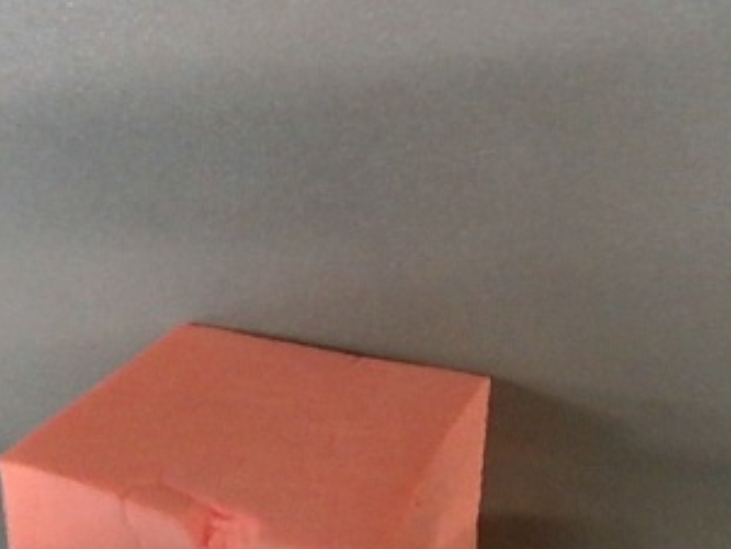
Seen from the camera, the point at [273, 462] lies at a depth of 0.133 m.
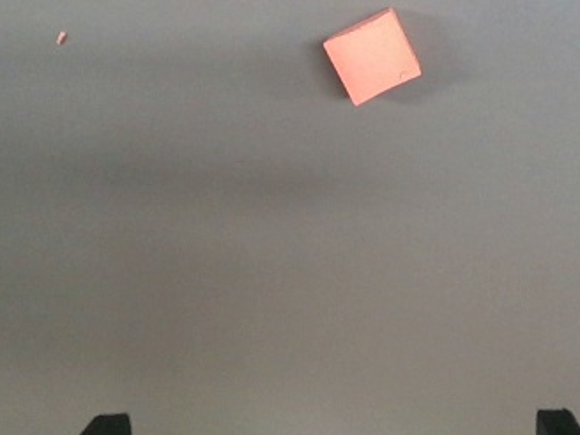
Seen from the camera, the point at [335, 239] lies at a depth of 0.693 m.
